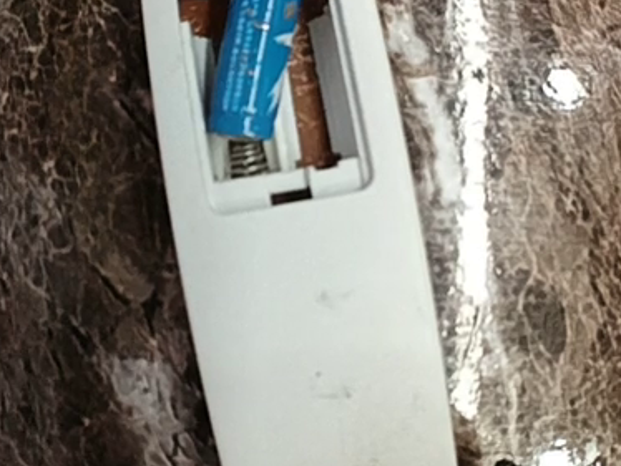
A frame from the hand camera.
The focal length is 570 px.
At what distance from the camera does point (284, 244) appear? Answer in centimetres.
7.9 cm
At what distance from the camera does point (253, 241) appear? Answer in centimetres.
7.9 cm
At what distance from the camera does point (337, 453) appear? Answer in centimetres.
7.9 cm
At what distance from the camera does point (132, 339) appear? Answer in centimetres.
9.9 cm
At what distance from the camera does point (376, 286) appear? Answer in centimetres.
8.0 cm
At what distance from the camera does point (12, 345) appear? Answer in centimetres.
9.7 cm
